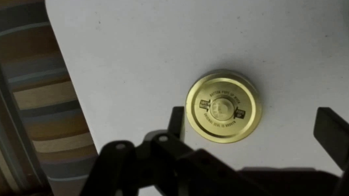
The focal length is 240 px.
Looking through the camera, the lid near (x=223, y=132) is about 21 centimetres away.
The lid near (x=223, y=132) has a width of 6 centimetres.
